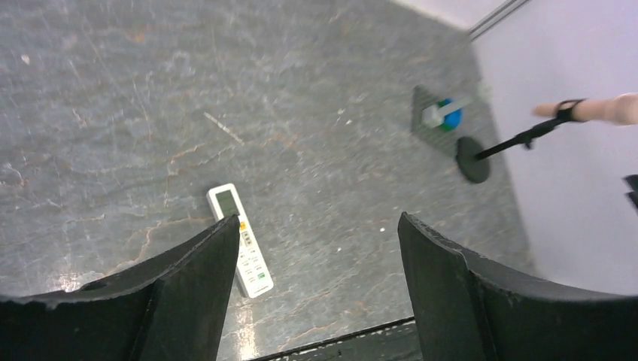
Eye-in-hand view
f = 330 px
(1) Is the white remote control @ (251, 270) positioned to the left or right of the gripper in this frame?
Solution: left
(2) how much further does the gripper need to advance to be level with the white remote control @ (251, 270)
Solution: 9.7 centimetres
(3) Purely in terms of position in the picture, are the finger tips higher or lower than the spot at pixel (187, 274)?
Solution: higher
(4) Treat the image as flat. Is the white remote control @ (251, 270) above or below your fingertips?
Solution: below
